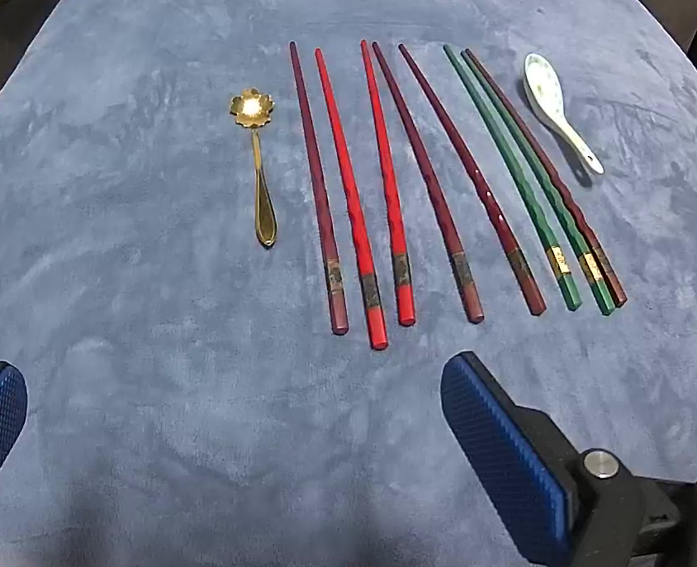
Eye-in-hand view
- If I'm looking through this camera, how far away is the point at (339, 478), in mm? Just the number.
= 217
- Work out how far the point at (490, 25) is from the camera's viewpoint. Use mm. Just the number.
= 417
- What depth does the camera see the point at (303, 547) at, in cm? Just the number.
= 19.9
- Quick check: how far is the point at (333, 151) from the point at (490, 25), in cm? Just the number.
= 23.7
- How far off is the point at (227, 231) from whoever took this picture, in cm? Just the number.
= 27.3
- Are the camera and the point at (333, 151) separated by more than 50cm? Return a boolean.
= false
